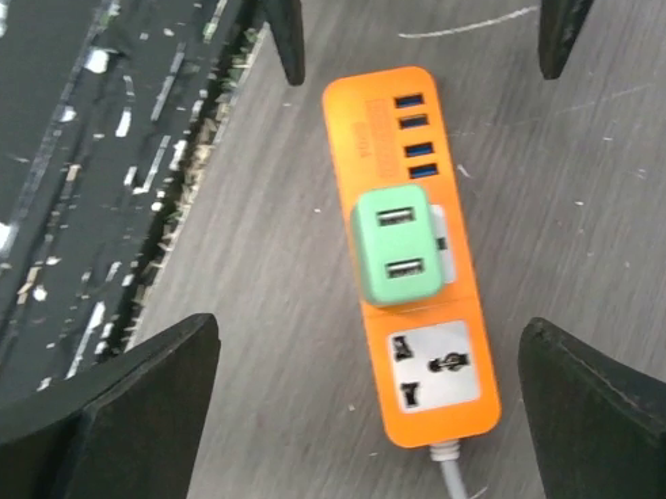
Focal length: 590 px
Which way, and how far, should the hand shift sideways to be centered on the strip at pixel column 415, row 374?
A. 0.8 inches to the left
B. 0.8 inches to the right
B
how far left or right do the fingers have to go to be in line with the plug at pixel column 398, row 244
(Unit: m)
0.011 metres to the right.
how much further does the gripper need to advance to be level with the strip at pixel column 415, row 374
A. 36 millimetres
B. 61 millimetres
A
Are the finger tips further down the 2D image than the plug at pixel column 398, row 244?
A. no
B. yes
B
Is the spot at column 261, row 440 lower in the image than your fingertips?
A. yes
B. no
A
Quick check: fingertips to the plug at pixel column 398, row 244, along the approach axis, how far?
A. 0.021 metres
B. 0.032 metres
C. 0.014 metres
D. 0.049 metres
D
